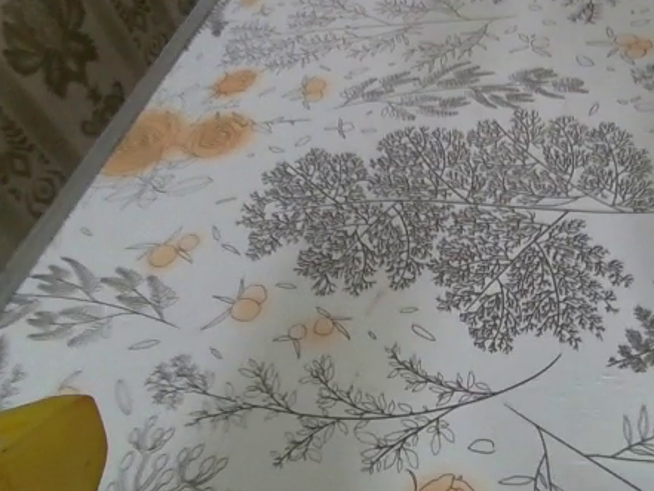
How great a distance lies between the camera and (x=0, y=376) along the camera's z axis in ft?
0.718

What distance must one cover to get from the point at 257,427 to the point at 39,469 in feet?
0.325

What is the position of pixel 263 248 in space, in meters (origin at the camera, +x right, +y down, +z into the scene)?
(-0.024, 0.001, 0.222)

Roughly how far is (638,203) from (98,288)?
0.661 feet

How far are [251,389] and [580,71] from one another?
0.605ft

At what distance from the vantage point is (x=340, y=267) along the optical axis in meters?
0.207

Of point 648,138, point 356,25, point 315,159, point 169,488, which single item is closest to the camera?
point 169,488

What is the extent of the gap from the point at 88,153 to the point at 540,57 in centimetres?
26.8

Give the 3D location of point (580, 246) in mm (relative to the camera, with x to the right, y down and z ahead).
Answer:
(84, 1, 185)

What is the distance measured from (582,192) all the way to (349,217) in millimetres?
86

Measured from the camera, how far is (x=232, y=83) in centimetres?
29.5

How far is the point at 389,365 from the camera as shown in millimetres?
180

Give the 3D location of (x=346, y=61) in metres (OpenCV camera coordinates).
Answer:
(0.010, -0.091, 0.282)

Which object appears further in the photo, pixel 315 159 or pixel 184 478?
pixel 315 159

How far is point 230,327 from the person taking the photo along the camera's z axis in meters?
0.204

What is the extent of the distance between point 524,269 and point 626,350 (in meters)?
0.040

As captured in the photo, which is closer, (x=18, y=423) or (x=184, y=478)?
(x=18, y=423)

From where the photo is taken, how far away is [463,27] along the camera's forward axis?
0.276m

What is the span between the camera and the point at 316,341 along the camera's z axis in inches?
7.55

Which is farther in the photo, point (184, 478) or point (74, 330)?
point (74, 330)

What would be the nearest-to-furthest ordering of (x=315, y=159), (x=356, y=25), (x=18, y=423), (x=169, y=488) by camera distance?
(x=18, y=423), (x=169, y=488), (x=315, y=159), (x=356, y=25)

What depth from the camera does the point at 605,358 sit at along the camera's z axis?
0.162m

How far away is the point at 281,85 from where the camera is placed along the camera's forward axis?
0.284m
